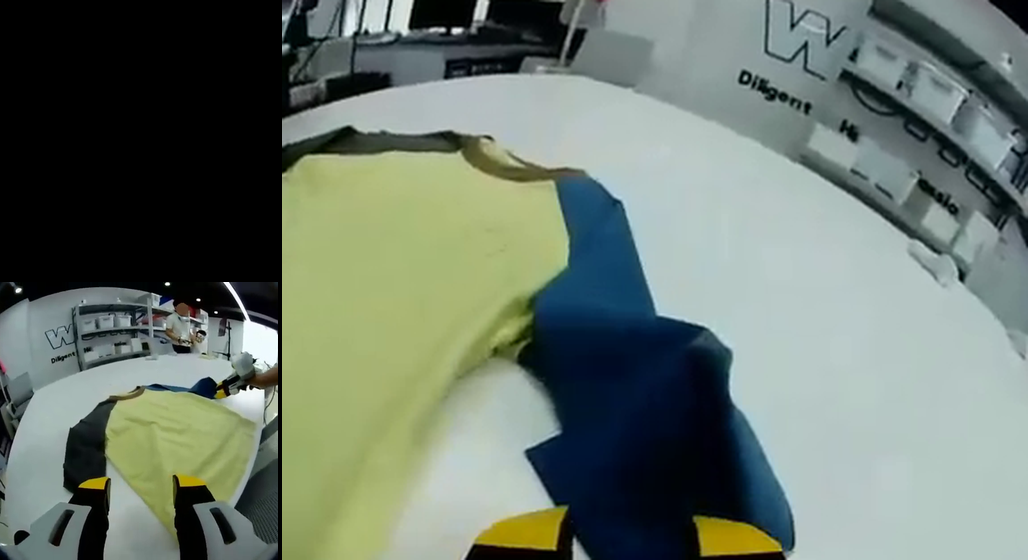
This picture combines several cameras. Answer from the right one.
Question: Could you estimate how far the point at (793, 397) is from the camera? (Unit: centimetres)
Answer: approximately 20.2 centimetres

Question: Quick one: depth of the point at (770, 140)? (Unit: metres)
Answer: approximately 2.377 metres

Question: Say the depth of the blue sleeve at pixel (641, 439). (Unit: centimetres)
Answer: approximately 11.5 centimetres

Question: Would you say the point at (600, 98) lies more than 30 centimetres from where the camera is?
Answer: yes

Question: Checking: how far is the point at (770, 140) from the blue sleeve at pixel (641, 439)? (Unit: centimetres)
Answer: approximately 260.7 centimetres

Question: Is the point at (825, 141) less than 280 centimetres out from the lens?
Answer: yes

